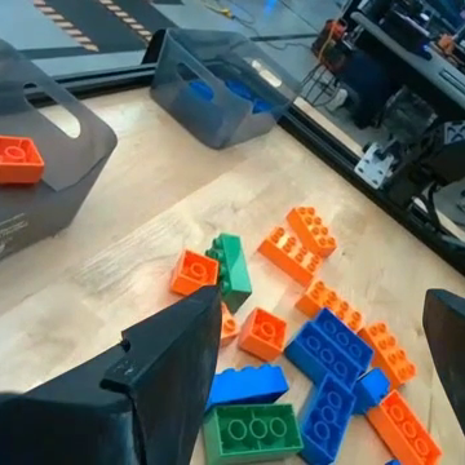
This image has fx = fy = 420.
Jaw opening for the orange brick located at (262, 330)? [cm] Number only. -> 3.6
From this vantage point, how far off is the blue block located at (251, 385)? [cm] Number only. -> 28.9
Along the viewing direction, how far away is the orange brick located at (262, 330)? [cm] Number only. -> 34.3
